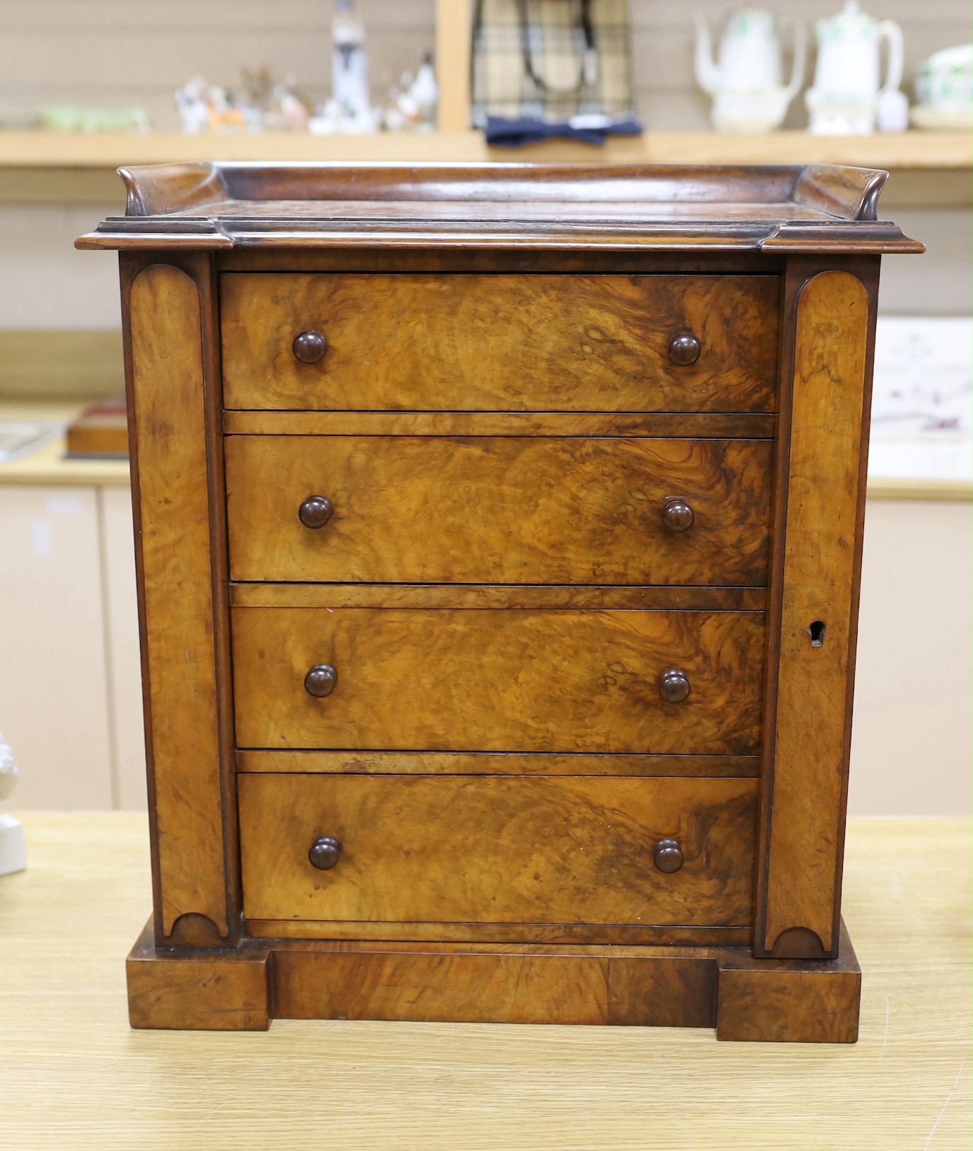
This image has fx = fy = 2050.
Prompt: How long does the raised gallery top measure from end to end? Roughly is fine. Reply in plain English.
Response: Around 44 cm, longest side.

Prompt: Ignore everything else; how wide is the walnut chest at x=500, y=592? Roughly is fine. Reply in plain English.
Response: I'd put it at 43 cm.

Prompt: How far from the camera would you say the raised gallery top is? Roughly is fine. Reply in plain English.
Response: 112 cm.

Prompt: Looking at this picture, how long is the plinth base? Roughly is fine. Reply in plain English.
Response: That's around 38 cm.

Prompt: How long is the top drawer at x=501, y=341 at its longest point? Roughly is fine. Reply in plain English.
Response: Best guess, 27 cm.

